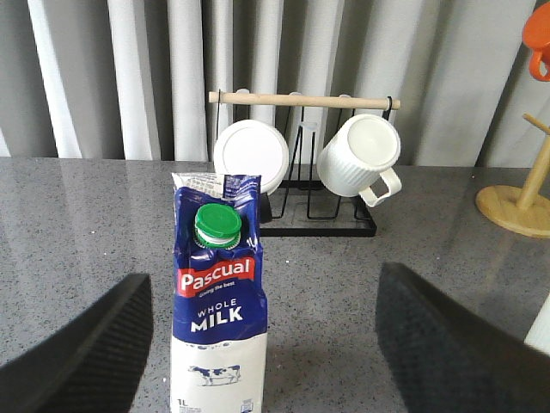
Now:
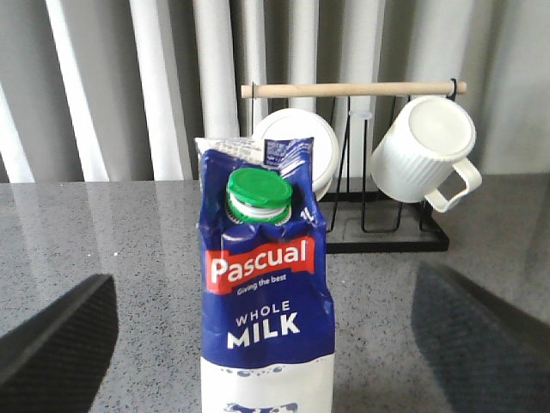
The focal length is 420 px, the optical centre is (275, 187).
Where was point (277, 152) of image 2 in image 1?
[233, 185]
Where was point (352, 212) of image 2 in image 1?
[301, 198]
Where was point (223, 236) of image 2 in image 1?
[190, 257]
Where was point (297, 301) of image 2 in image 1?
[242, 299]
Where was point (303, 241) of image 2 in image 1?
[247, 260]
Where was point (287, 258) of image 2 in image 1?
[235, 270]
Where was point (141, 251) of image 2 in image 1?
[115, 230]
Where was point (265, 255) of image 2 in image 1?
[220, 269]
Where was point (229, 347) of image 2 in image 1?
[192, 330]
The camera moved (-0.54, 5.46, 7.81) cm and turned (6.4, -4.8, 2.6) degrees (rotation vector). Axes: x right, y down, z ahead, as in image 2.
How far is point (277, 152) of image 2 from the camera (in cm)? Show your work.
Same point in image 1: (233, 185)
Lens distortion: small
Corrected for the turn = (233, 185) rotated by (-6.4, 4.8, -2.6) degrees = (269, 233)
Parallax in y = 233 - 152 = 81 px
Pixels from centre = 233 - 187 = 46 px
Depth = (focal length * move down - pixels from centre * move ahead) / parallax = (420 * 5.46 - 46 * 7.81) / 81 = (2293.2 - 359.26) / 81 = 1933.94 / 81 = 23.9 cm
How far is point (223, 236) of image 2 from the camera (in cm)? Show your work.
Same point in image 1: (190, 257)
Lens distortion: small
Corrected for the turn = (190, 257) rotated by (-6.4, 4.8, -2.6) degrees = (229, 308)
Parallax in y = 308 - 236 = 72 px
Pixels from centre = 308 - 187 = 121 px
Depth = (focal length * move down - pixels from centre * move ahead) / parallax = (420 * 5.46 - 121 * 7.81) / 72 = (2293.2 - 945.01) / 72 = 1348.19 / 72 = 18.7 cm
